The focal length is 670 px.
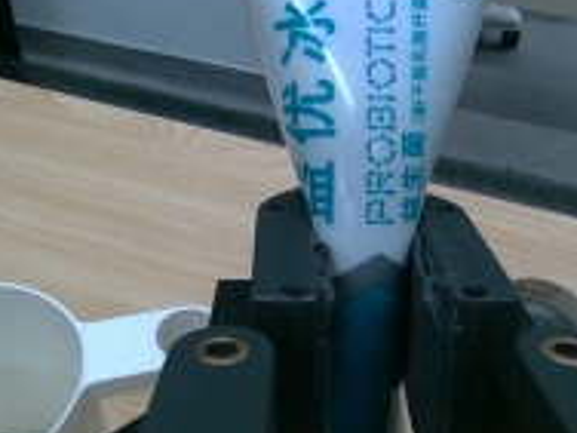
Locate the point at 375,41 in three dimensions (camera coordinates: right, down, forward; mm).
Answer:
(11, -21, 80)

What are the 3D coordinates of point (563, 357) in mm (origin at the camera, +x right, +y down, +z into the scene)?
(29, 15, 71)

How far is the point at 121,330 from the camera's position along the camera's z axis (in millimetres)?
206

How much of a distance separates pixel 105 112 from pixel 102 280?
0.162 metres

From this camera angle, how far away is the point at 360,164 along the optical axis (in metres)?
0.085

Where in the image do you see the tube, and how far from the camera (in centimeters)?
(369, 4), 7.9 centimeters

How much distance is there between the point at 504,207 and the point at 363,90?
343 millimetres

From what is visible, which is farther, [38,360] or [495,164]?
[495,164]

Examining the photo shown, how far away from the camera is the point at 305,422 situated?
3.14 inches

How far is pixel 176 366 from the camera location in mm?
68

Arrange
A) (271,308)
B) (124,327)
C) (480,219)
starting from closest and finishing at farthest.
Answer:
(271,308)
(124,327)
(480,219)

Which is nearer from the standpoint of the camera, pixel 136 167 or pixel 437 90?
pixel 437 90

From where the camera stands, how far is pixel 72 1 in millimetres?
1649

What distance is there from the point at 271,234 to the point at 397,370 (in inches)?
1.03

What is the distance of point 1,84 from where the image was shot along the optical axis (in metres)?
0.498

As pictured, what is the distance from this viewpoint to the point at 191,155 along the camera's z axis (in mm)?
438

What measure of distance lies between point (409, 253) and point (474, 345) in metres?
0.019

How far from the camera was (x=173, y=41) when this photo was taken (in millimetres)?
1621
